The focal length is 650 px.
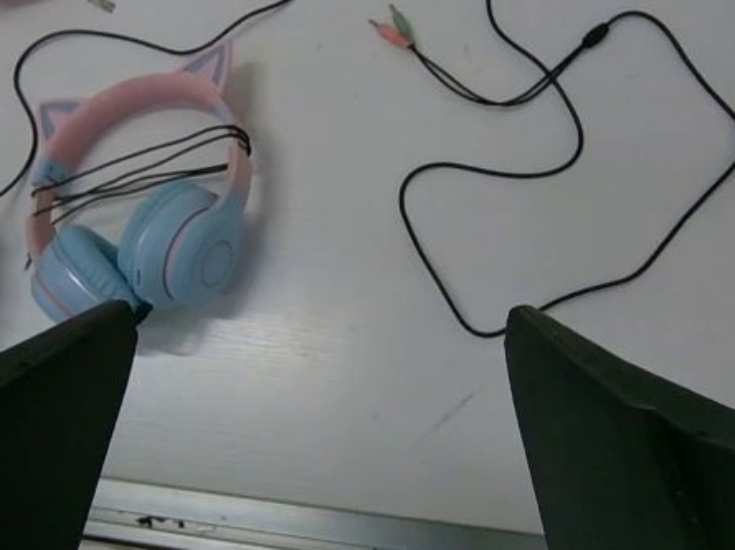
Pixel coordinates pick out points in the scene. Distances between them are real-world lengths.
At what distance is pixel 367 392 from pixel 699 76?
32.8cm

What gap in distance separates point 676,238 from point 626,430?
40.2cm

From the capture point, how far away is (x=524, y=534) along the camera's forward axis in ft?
1.38

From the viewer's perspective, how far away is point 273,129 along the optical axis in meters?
0.50

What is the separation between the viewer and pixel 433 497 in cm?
43.0

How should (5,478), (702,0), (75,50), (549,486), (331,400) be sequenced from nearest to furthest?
(5,478) < (549,486) < (331,400) < (702,0) < (75,50)

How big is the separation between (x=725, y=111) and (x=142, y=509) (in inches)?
19.52

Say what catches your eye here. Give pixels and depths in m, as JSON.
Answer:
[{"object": "table", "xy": [674, 174], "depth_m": 0.457}]

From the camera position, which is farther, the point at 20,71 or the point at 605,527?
the point at 20,71

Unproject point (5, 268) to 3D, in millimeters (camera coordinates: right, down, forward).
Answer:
(-286, -5, 498)

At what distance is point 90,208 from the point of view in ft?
1.63

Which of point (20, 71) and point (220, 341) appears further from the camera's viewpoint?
point (20, 71)

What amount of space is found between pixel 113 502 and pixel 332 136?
12.09 inches

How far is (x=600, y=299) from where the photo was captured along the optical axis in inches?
17.47

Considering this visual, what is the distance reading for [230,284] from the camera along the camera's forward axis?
1.556ft

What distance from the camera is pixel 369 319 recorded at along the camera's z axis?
0.46 metres

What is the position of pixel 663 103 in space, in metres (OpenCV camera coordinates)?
(0.213, -0.124, 0.468)

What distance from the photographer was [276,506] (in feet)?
1.44
